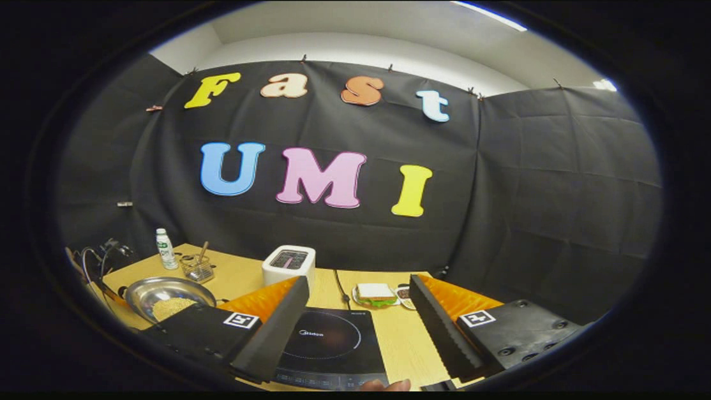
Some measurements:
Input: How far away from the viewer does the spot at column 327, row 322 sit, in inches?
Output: 13.7 in
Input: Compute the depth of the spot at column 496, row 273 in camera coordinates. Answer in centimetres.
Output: 63.5 cm
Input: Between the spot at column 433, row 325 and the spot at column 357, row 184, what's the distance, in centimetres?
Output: 71.7 cm
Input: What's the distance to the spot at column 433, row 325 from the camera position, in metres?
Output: 0.077 m
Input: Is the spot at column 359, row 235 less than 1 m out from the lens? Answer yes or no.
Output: Yes
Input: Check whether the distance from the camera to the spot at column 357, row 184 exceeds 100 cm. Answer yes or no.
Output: No
